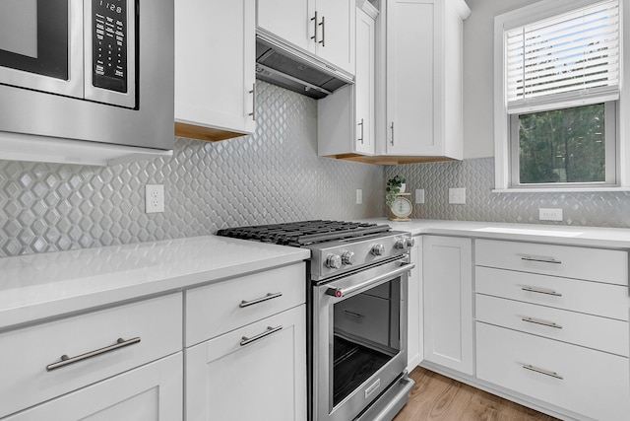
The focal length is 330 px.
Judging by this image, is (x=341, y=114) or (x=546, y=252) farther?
(x=341, y=114)

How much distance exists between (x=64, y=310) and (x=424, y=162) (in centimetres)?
261

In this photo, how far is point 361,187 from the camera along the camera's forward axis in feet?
9.00

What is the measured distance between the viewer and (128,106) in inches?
36.3

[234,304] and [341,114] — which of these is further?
[341,114]

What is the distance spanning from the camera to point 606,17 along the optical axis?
6.84 ft

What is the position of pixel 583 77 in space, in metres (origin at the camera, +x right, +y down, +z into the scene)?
(1.76, -0.87, 2.16)

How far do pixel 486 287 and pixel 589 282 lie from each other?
0.46 metres

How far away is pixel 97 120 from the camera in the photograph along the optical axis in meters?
0.87

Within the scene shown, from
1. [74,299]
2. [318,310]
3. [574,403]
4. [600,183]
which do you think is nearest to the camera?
[74,299]

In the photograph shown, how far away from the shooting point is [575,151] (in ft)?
7.34

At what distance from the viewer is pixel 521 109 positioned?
2.38 m

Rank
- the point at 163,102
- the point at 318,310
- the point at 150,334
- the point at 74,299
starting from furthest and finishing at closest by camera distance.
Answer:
the point at 318,310
the point at 163,102
the point at 150,334
the point at 74,299

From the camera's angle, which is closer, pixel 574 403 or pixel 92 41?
pixel 92 41

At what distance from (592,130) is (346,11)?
70.3 inches

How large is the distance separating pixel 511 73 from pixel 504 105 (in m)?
0.23

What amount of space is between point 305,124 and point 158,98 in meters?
1.32

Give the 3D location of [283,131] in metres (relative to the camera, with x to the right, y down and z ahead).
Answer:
(-0.20, -0.49, 2.06)

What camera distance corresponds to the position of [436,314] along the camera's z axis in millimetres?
2084

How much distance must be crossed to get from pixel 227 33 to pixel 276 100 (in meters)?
0.69

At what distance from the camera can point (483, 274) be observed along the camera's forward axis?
1.89 metres

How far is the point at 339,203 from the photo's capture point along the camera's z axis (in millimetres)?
2514

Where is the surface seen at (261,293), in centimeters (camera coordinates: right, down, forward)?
(-18, 28, 111)
